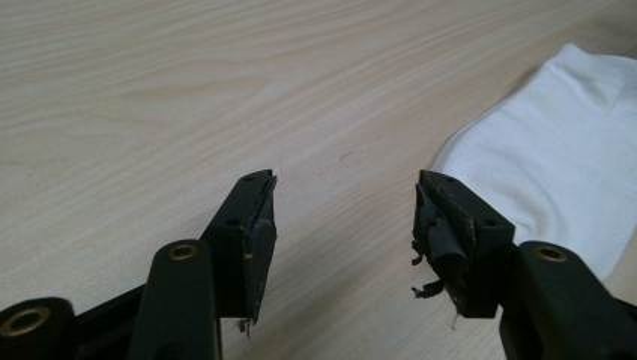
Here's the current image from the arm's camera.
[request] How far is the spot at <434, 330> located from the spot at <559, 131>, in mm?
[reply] 144 mm
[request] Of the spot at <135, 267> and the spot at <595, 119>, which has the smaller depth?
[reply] the spot at <135, 267>
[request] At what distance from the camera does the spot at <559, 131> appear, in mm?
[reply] 186 mm
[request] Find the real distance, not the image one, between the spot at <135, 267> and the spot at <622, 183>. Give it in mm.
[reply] 236 mm
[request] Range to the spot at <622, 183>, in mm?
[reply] 173 mm
